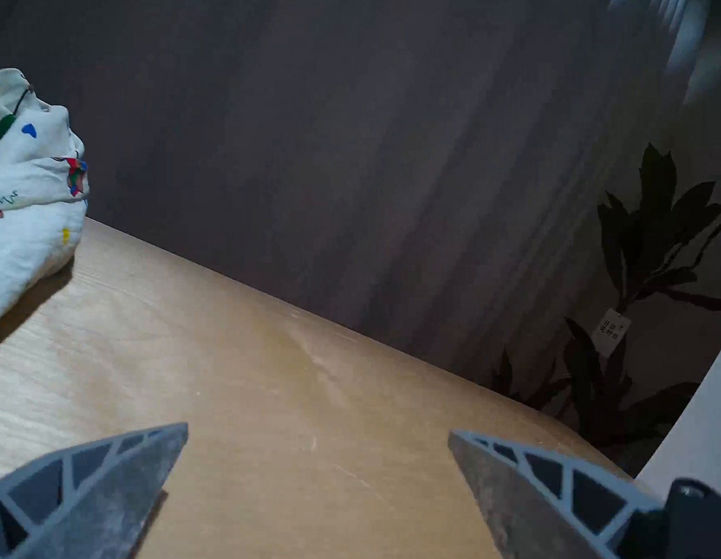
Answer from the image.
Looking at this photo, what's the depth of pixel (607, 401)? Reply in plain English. 109.3 cm.
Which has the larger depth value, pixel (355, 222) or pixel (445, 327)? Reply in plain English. Probably pixel (445, 327).
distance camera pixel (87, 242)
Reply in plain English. Approximately 29.0 cm.
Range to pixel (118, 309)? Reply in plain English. Around 22.1 cm.
